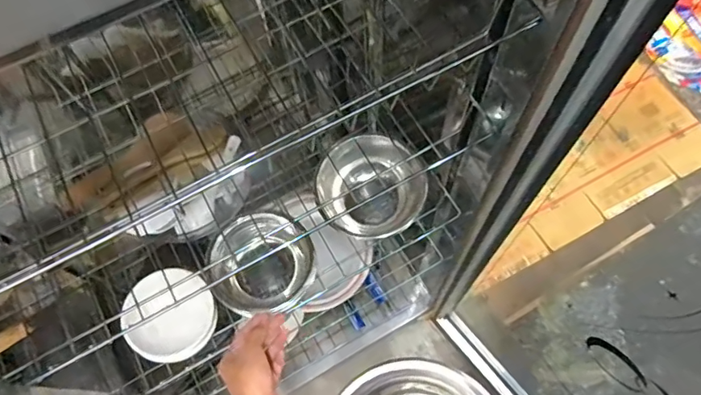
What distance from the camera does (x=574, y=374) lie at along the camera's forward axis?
4.337 feet

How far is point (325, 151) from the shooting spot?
776 mm

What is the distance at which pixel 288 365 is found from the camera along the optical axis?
1.24m

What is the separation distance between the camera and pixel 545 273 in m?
1.47

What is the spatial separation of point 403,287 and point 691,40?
1.20 meters

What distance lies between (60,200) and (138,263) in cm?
21.2

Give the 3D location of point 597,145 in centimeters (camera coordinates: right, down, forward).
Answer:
(79.6, -16.8, 158.1)

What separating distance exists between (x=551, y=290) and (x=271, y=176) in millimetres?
1033

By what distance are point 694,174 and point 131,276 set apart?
1.66 meters

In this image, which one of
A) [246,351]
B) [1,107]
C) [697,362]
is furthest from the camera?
[697,362]

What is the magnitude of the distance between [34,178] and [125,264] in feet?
0.83

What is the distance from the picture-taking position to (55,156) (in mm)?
1062

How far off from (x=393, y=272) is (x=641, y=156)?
0.92 m

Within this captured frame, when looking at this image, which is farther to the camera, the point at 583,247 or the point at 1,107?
the point at 583,247

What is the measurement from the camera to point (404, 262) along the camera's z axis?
4.130ft

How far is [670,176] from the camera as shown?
155.0 cm

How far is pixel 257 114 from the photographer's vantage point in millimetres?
1016

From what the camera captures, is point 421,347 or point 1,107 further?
point 421,347

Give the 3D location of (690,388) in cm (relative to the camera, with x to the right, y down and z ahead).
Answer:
(97.3, 54.7, 140.2)

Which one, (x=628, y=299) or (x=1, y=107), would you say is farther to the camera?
(x=628, y=299)

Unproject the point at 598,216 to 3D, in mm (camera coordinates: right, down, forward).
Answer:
(774, 59, 1532)

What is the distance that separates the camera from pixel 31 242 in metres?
0.94

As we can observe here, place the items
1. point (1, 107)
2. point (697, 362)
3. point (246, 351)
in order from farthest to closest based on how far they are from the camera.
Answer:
point (697, 362), point (1, 107), point (246, 351)
